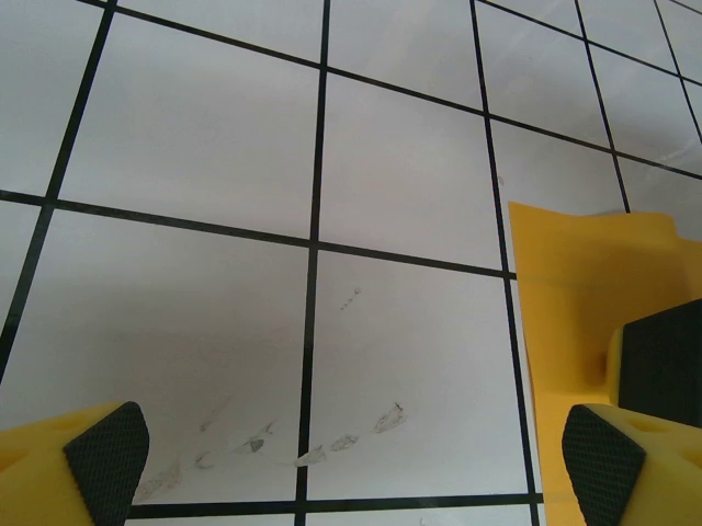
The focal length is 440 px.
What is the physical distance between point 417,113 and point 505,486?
0.185 metres

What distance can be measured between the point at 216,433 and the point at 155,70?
154 millimetres

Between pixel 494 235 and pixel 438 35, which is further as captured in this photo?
pixel 438 35

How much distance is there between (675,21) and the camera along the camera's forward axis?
381 millimetres

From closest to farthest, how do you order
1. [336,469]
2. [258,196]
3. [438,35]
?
1. [336,469]
2. [258,196]
3. [438,35]

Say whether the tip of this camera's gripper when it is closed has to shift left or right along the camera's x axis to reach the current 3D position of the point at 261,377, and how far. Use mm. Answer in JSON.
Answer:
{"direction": "left", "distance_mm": 34}

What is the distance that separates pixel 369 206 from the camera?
7.98 inches

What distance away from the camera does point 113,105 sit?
0.581ft

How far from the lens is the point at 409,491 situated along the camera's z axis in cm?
16.5

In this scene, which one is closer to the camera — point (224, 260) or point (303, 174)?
point (224, 260)

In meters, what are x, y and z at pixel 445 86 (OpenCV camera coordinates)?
(0.056, -0.104, 0.250)

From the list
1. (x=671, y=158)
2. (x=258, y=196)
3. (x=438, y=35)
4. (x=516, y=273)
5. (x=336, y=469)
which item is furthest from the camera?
(x=671, y=158)

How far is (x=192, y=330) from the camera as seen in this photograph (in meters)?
0.158

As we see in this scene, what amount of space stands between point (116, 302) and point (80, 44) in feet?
0.377

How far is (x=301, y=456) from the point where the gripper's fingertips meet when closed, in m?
0.074

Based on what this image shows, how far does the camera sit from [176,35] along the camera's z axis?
0.653 feet

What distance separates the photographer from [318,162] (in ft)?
0.661

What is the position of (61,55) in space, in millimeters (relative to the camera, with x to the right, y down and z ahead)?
(-118, -87, 177)

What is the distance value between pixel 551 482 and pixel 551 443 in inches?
0.64

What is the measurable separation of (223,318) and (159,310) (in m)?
0.023

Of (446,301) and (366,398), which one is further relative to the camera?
(446,301)

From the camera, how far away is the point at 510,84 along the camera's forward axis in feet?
0.888

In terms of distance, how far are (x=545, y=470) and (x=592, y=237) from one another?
134 millimetres

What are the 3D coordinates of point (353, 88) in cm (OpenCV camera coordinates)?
(0.2, -9.2, 22.5)

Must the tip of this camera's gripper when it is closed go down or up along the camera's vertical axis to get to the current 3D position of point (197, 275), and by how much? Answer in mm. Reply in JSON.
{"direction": "up", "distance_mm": 30}

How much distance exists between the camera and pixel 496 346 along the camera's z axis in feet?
0.657

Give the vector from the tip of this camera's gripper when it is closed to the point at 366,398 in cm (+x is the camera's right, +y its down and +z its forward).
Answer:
(0.6, 1.8, 7.8)
